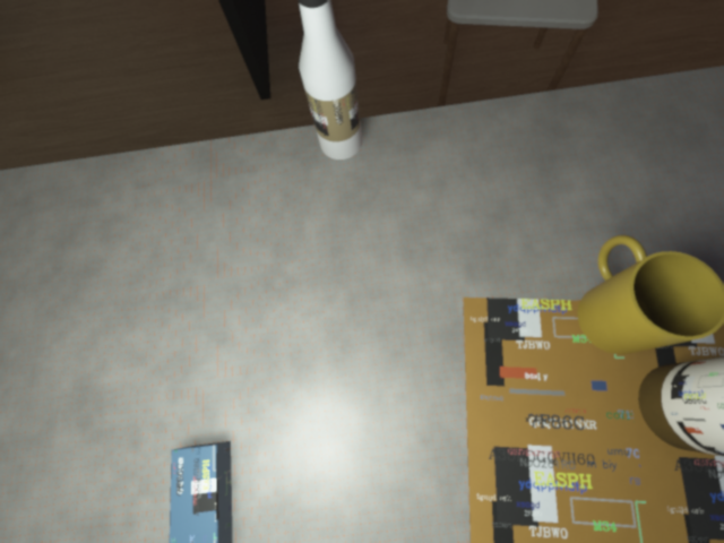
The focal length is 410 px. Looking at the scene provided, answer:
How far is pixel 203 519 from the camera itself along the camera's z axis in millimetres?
397

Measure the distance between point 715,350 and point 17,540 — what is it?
79.3 cm

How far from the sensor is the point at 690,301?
40.0 centimetres

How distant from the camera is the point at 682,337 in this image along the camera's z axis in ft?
1.154

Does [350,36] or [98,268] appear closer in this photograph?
[98,268]

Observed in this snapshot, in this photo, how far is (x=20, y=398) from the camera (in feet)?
1.599

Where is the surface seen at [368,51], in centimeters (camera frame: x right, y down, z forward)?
(2.8, -97.4, 179.4)

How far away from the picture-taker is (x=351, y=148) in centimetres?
54.4

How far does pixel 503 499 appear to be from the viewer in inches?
16.48

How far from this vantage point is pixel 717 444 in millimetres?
348

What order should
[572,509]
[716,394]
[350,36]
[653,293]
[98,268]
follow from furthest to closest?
[350,36], [98,268], [653,293], [572,509], [716,394]

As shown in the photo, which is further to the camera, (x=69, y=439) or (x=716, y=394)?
(x=69, y=439)

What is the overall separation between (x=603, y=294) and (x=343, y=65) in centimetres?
35.9

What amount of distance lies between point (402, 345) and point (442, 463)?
0.132 m

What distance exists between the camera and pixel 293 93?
1.750 m

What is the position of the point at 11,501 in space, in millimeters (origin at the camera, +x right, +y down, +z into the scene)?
(-390, 257, 452)

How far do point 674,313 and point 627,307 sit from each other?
9.5 cm
